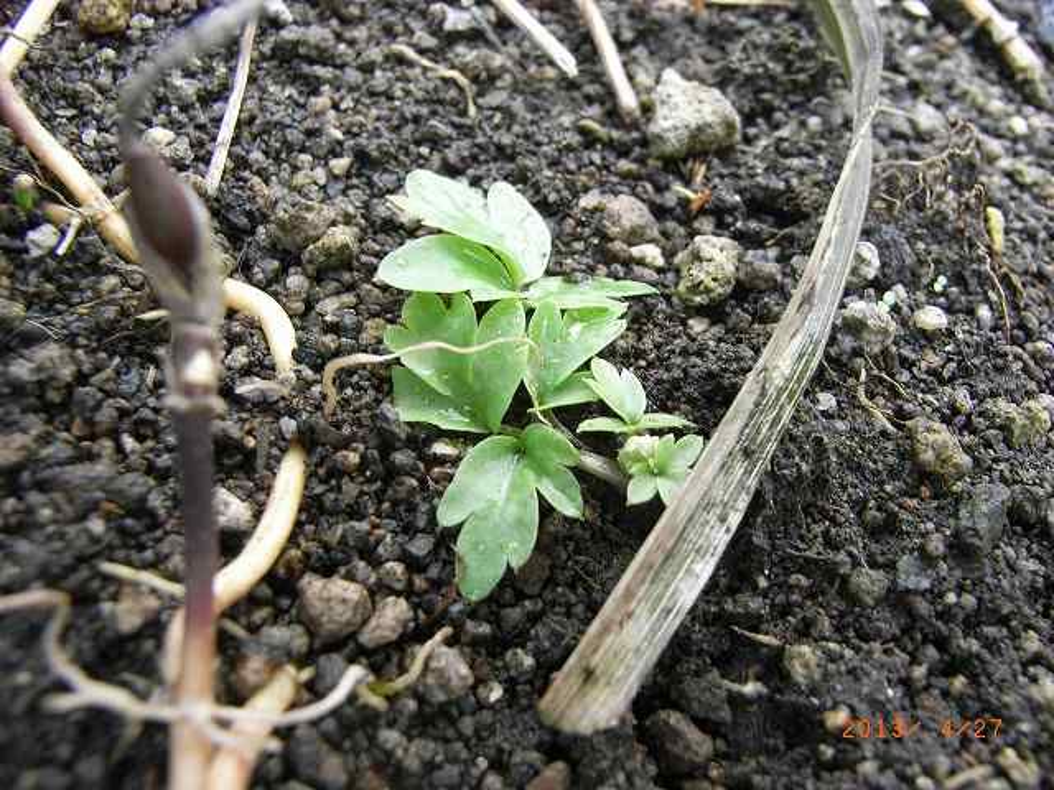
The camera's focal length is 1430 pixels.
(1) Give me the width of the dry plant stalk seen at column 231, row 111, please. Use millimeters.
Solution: 2 mm.
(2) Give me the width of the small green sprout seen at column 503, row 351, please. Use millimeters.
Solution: 43 mm.
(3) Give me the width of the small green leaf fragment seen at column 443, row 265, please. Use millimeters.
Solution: 7 mm.
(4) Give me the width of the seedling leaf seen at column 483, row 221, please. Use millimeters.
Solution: 14 mm.
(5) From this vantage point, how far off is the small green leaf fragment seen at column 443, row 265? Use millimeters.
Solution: 179 mm.
